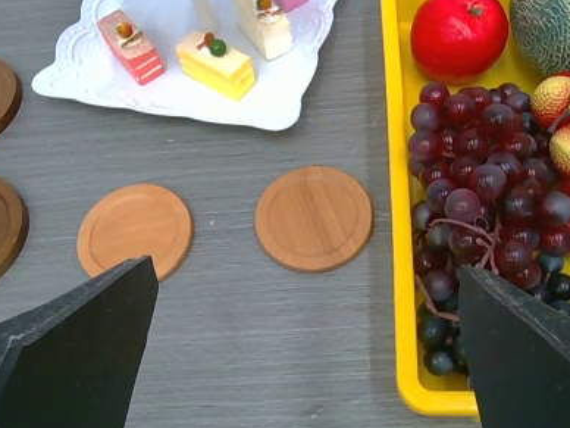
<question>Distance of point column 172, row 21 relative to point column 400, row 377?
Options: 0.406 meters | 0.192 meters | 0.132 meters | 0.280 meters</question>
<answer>0.406 meters</answer>
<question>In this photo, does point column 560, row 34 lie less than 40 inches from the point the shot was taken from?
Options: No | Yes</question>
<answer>Yes</answer>
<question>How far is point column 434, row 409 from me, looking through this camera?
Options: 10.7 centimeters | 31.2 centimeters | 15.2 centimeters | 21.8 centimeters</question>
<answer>31.2 centimeters</answer>
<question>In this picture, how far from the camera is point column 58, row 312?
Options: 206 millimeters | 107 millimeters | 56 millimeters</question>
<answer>107 millimeters</answer>
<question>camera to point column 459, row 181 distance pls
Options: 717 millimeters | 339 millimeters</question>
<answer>339 millimeters</answer>
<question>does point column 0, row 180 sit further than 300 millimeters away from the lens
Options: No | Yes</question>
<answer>Yes</answer>
